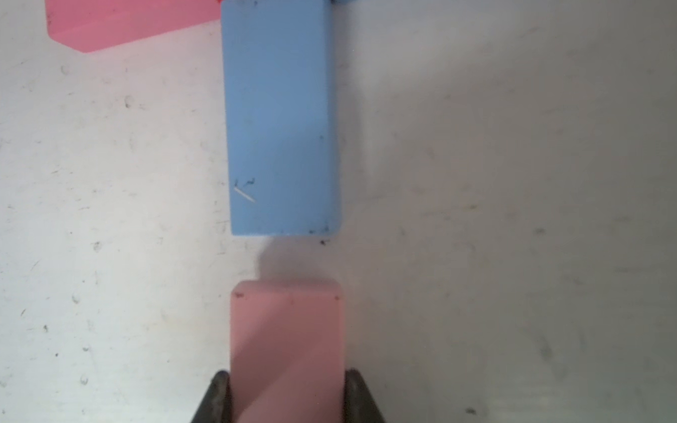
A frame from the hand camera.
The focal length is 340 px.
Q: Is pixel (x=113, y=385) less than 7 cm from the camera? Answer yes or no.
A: no
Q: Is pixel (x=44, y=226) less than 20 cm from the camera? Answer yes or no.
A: yes
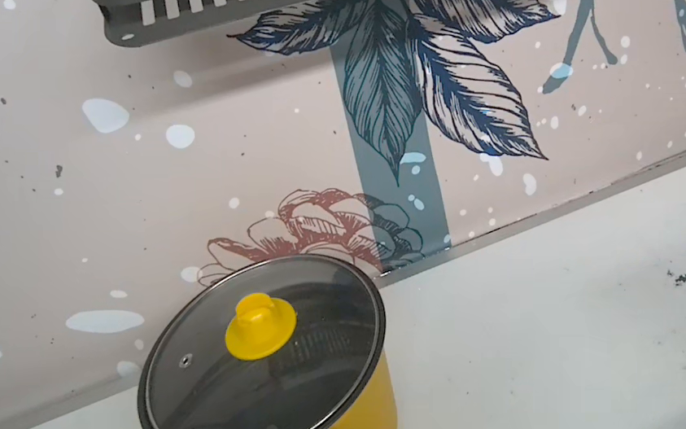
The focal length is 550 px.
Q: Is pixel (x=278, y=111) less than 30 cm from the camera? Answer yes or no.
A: no
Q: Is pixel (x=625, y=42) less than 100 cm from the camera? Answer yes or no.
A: yes
